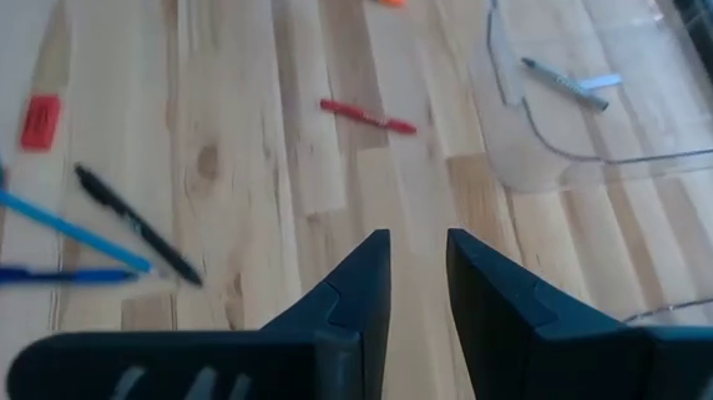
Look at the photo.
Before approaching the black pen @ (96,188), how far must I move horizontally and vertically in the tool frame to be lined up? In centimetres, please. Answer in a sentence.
The sideways and vertical offset from the gripper's axis to the black pen @ (96,188) is 24.4 cm left and 6.6 cm down.

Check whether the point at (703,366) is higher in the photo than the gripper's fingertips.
No.

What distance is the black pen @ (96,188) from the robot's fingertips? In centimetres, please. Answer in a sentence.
The black pen sits 32.4 cm from the gripper's fingertips.

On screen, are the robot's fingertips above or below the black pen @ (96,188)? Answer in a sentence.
The robot's fingertips appear below the black pen @ (96,188) in the photo.

